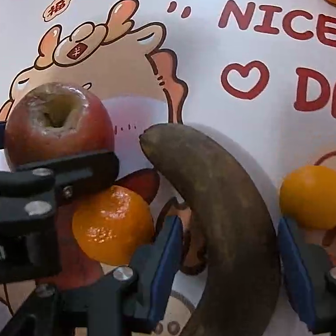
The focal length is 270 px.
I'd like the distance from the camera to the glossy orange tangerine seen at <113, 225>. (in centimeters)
About 12.2 cm from the camera.

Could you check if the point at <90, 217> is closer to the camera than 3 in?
No

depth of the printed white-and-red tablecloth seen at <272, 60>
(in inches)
6.1 in, roughly.

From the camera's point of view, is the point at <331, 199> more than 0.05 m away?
Yes

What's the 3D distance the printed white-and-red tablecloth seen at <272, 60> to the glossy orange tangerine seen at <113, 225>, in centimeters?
It's about 13.7 cm.

